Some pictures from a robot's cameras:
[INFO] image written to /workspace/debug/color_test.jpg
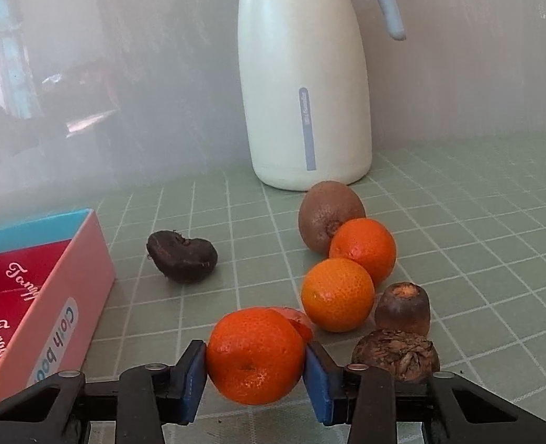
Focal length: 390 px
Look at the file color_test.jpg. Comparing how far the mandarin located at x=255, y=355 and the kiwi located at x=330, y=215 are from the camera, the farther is the kiwi.
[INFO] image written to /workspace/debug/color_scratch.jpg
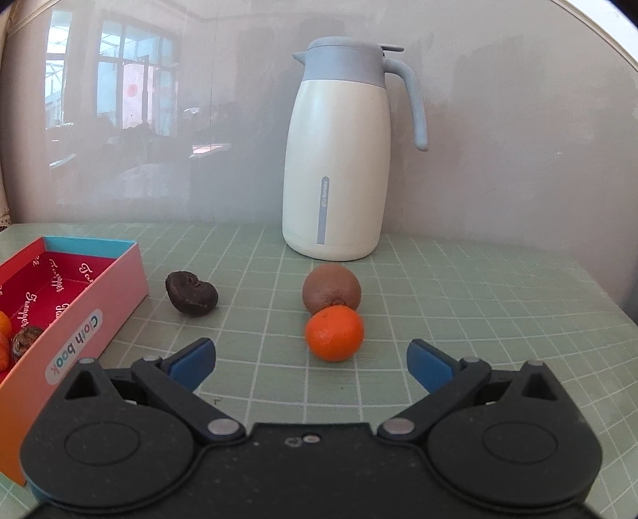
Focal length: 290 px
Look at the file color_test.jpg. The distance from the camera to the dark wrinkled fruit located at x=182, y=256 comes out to 9.8 inches.
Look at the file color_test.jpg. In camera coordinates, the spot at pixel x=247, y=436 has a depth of 5.9 inches.
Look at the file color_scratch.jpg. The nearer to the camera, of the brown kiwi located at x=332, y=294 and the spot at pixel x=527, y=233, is the brown kiwi located at x=332, y=294.
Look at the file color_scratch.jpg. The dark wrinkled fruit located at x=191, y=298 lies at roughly 9.2 inches from the camera.
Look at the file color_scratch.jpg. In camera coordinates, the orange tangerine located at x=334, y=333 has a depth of 7.7 inches.
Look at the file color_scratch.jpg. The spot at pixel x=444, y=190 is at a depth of 16.5 inches.
